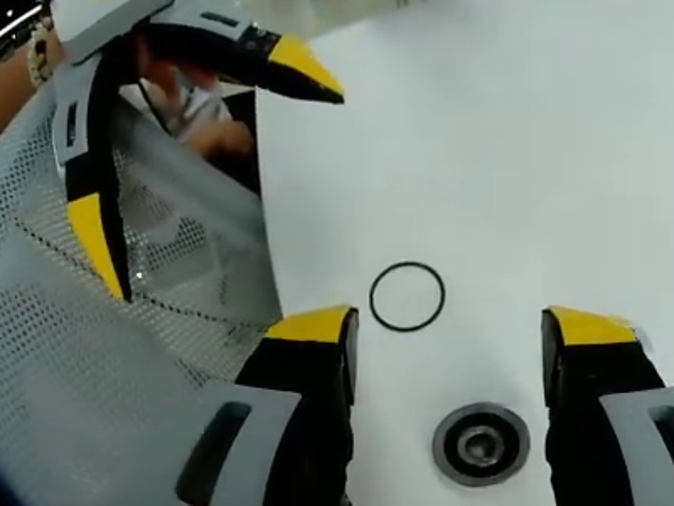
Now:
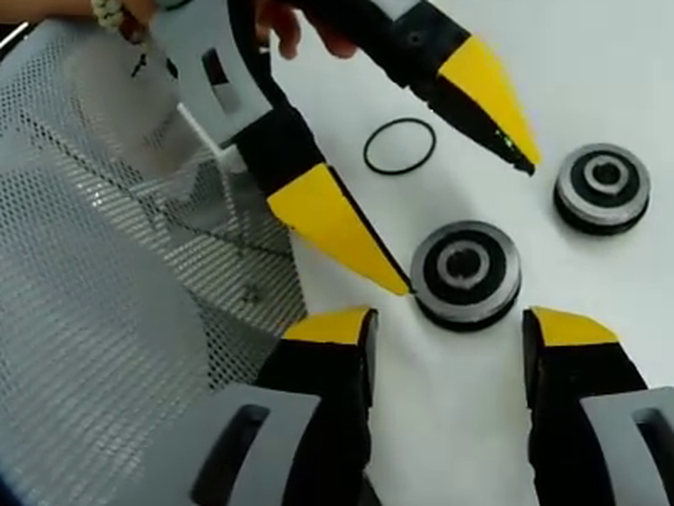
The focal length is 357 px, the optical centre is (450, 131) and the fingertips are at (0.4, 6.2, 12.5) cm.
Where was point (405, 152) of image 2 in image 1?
[414, 305]
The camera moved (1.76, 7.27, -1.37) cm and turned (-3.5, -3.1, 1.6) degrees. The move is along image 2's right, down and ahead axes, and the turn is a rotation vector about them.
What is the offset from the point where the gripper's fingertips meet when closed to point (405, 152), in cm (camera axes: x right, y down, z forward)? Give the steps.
In image 1: (414, 305)
Lens distortion: too large to triangulate
Depth by eye ≈ 20.0 cm
Right of the camera = (x − centre x) × depth ÷ focal length = (405 − 450) × 20.0 ÷ 357 = -2.5 cm
Down from the camera = (y − centre y) × depth ÷ focal length = (152 − 131) × 20.0 ÷ 357 = 1.2 cm
From the fingertips = (right, down, depth) − fingertips = (-2.5, 1.2, 20.0) − (0.4, 6.2, 12.5) = (-2.9, -5.0, 7.5) cm
Would closing now pinch that exact spot? no
